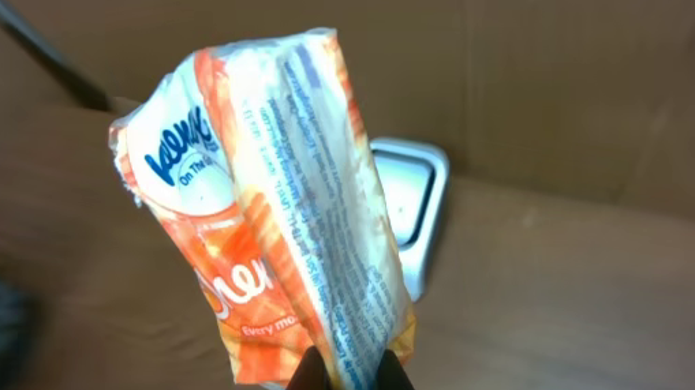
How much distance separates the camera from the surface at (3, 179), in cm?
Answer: 65.9cm
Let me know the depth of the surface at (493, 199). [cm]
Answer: 44.7cm
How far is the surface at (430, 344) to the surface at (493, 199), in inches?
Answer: 6.3in
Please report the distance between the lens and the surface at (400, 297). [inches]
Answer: 3.8in
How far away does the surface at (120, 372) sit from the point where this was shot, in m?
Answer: 0.446m
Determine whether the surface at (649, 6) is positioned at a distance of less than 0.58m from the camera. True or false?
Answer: True
